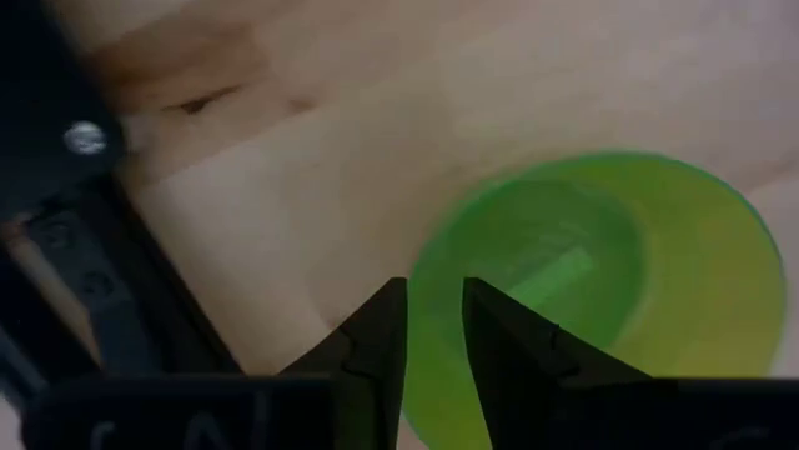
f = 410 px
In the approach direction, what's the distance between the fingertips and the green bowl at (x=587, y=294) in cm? 4.4 cm
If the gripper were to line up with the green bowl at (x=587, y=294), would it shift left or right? right
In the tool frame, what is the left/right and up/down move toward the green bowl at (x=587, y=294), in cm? right by 6.2 cm / down by 2.3 cm
